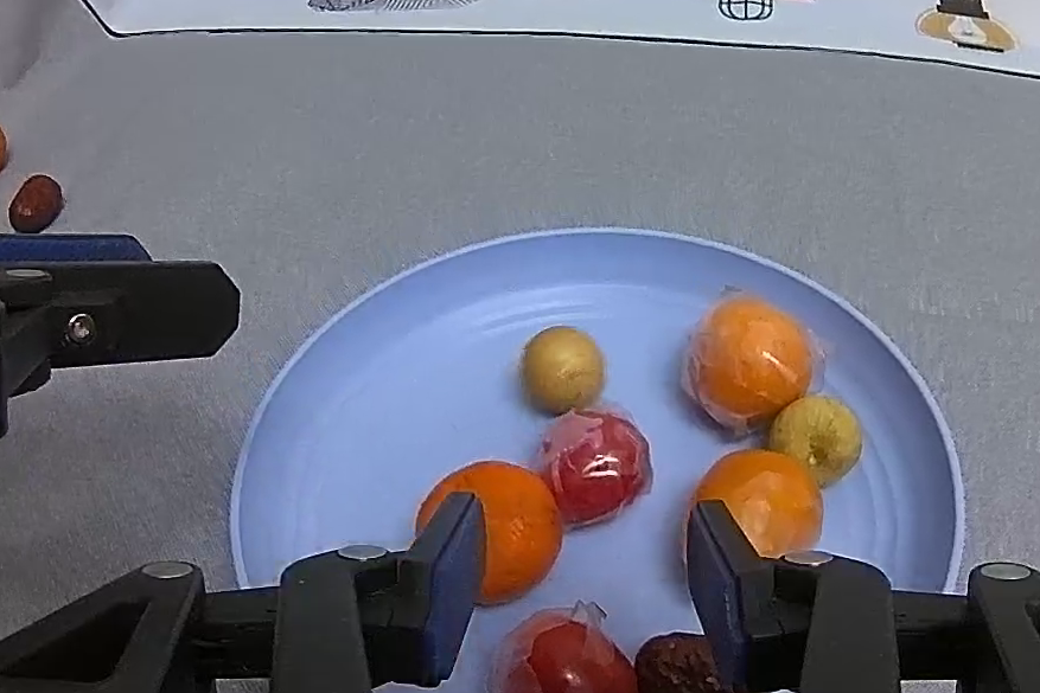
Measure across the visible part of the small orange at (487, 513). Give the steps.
Physical size: about 3.5 cm
Edge pixels: (453, 473), (542, 577)
Size in pixels = sqrt((542 - 453)^2 + (577 - 473)^2) = 137 px
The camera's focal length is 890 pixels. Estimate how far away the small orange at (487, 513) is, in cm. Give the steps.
Distance = focal length * physical size / size in pixels = 890 * 3.5 / 137 = 22.7 cm
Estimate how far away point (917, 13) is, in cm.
49.6
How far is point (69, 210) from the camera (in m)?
0.376
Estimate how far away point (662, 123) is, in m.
0.419
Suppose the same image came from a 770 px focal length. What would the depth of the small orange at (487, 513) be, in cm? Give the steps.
Distance = focal length * physical size / size in pixels = 770 * 3.5 / 137 = 19.7 cm
